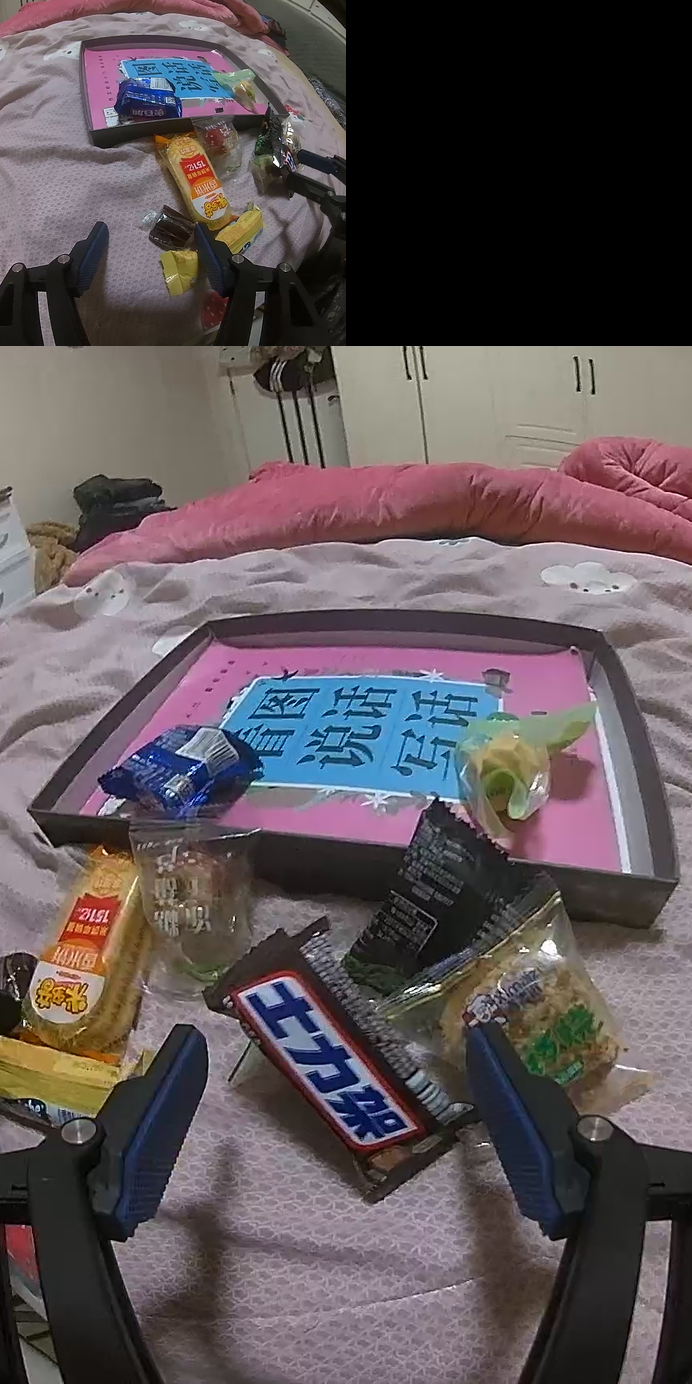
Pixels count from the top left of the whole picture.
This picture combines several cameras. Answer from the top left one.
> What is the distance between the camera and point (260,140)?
192mm.
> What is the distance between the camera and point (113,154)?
135mm.
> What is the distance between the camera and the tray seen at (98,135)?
125mm.
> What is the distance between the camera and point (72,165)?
123mm.
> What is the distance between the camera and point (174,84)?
218mm.
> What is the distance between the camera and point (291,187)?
140mm.
